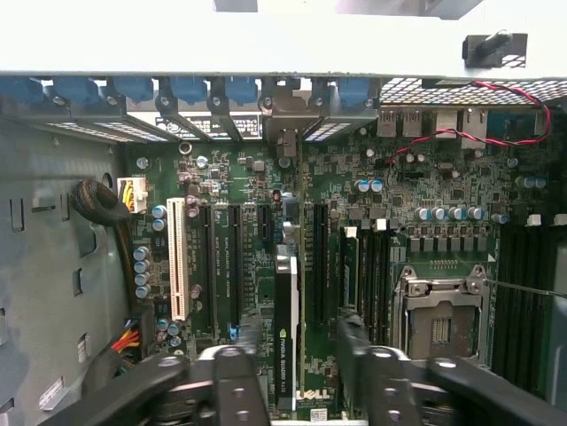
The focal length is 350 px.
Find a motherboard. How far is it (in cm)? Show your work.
Location: (365, 230)
Edges: (136, 291), (500, 254)
Apparent size = sqrt((500 - 136)^2 + (291 - 254)^2) = 366 px
Actual size: about 27.3 cm
Distance from the camera = focal length * actual size / apparent size = 350 * 27.3 / 366 = 26.1 cm
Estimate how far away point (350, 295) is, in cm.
23.9
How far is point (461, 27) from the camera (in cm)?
10.1
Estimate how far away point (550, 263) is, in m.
0.268
